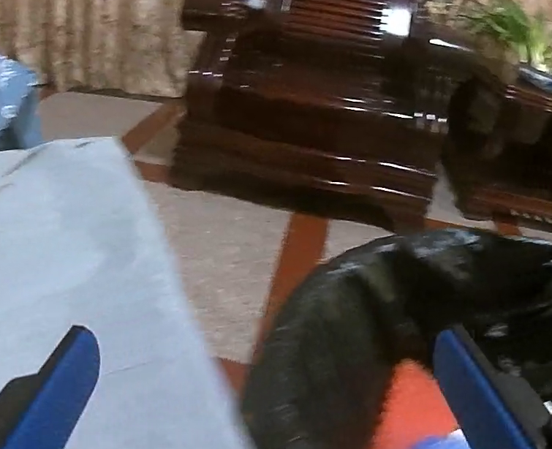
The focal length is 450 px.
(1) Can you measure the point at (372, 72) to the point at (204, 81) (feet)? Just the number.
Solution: 2.4
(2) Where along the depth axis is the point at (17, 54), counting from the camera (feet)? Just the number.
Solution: 6.7
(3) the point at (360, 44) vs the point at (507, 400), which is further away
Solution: point at (360, 44)
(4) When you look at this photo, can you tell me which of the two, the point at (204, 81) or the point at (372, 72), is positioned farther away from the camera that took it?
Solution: point at (372, 72)
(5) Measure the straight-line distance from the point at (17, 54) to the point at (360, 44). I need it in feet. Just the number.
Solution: 5.9
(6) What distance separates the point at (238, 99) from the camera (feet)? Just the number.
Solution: 4.1
